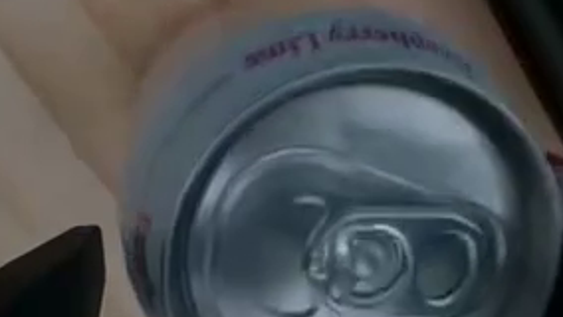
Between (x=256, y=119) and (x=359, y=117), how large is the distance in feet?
0.044

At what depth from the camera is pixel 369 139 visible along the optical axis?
0.278ft

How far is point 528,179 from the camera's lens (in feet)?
0.293

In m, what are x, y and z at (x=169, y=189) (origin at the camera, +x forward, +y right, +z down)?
(0.086, -0.015, 0.004)

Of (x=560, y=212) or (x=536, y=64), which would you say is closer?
(x=560, y=212)

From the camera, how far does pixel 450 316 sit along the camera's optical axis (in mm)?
91

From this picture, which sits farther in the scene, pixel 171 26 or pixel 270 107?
pixel 171 26

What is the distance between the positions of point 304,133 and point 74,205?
0.448ft

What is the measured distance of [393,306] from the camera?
3.49 inches

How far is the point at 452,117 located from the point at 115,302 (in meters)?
0.156

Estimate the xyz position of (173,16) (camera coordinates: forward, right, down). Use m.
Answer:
(0.191, -0.033, -0.043)

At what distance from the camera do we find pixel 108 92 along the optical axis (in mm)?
194

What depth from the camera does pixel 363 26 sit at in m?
0.091

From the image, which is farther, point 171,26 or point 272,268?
point 171,26

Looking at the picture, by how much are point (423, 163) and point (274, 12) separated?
0.396 feet

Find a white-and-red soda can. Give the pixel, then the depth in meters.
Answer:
(339,244), 0.085 meters

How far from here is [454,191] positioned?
0.087m

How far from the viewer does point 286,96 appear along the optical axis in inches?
3.30
